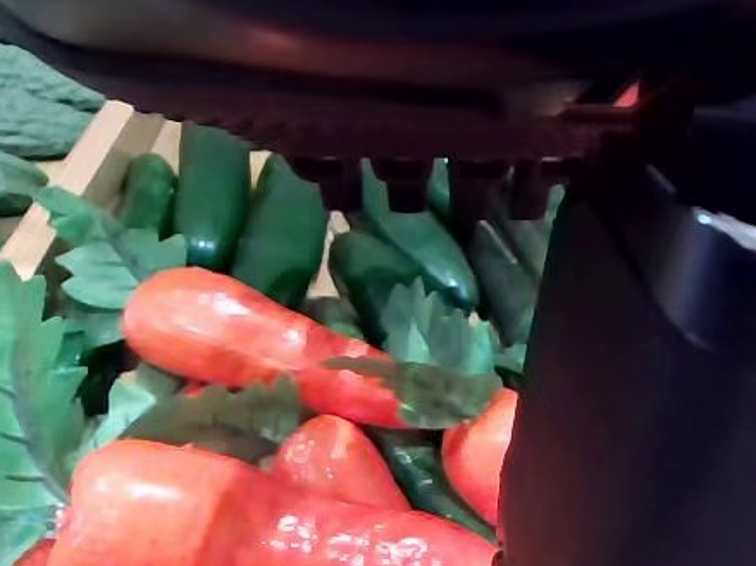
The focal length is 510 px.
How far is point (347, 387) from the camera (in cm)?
19.6
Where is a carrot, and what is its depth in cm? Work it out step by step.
Location: (164, 520)
Edges: (63, 521), (484, 540)
Size in the image = sqrt((484 - 63)**2 + (540 - 521)**2) = 421 px
Actual size ~ 12.2 cm
Depth = focal length * actual size / size in the image = 510 * 12.2 / 421 = 14.8 cm
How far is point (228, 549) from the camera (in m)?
0.142
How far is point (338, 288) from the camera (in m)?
0.284
